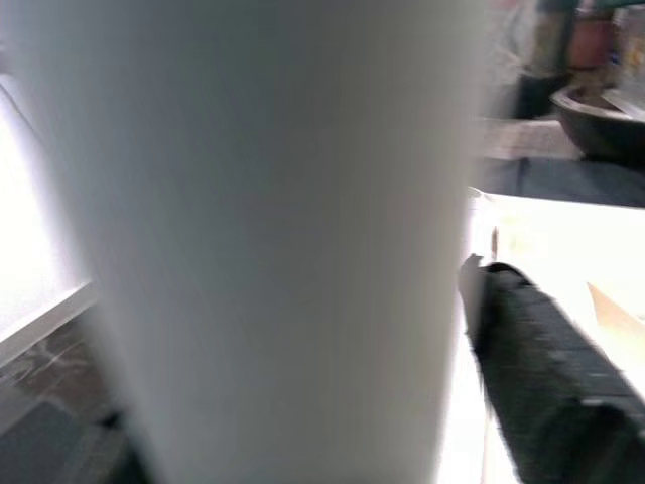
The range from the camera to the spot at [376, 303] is 5.2cm.
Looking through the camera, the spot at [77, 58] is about 4.4cm away.
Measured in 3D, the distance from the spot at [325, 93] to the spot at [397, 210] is 1.6cm.
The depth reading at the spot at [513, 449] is 6.7cm.
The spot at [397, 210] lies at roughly 4.8cm from the camera.
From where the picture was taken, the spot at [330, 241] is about 4.8cm away.
